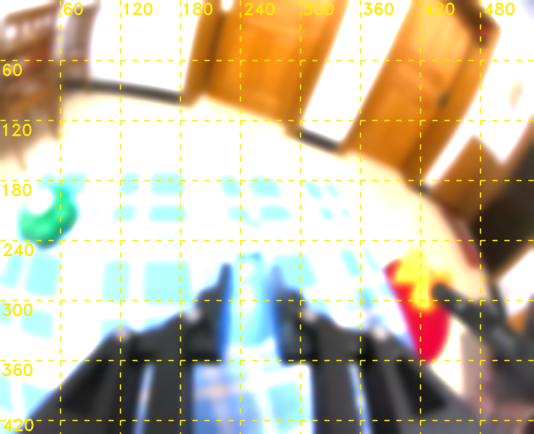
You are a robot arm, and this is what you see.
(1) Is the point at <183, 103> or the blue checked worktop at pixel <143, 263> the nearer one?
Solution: the blue checked worktop at pixel <143, 263>
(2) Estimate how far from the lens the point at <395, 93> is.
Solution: 1.6 m
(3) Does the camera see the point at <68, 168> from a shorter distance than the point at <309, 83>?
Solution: yes
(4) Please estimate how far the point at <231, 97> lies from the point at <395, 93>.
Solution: 1.5 m
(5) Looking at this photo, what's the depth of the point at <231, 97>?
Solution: 1.8 m
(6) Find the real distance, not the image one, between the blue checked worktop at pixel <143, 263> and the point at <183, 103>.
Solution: 1.8 m
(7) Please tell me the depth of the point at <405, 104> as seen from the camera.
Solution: 1.6 m
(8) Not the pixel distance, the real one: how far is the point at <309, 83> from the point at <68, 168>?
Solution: 1.6 m
